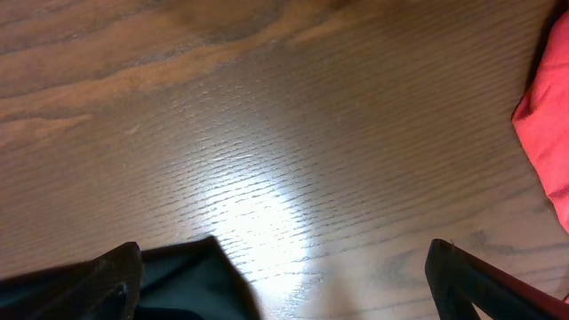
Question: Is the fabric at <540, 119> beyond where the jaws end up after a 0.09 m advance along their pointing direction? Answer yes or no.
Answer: yes

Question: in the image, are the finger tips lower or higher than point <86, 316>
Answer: higher

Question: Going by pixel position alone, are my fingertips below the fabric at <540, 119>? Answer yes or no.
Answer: yes

